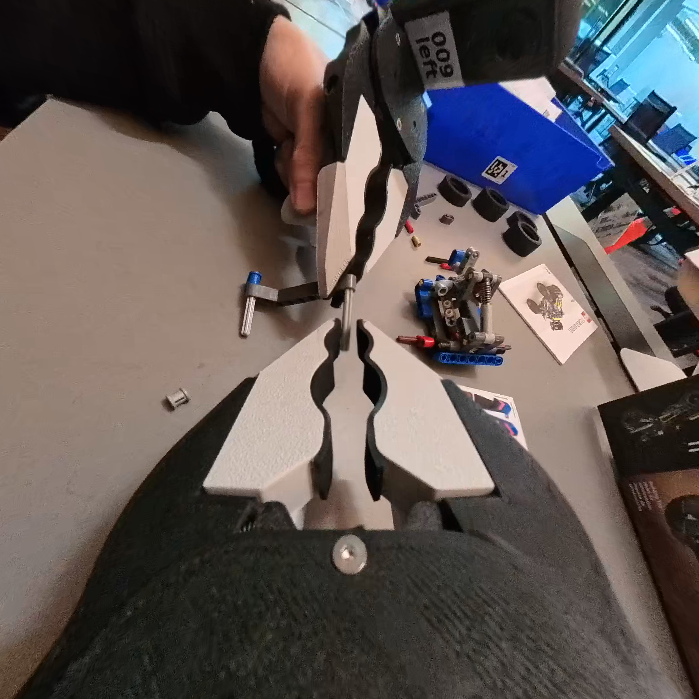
**Question:** The black box at 663,453 vs the loose grey bush at 177,397: is the first one farther from the camera? (Y/N)
**Answer:** Y.

**Question:** In terms of distance to the camera, which is greater: the point at 39,644 or the point at 310,192? Reply in plain English.
**Answer:** I think the point at 310,192.

**Question:** Which is farther from the spot the photo was taken from, the point at 23,385 or the blue pin at 252,279? Reply in plain English.
**Answer:** the blue pin at 252,279

**Question:** I need to know if the point at 294,216 is closer than 5 inches to the camera. (Y/N)
**Answer:** N.

**Question:** Which is nearer in depth, the point at 130,5 or the point at 65,317? Reply in plain English.
**Answer:** Looks like the point at 65,317.

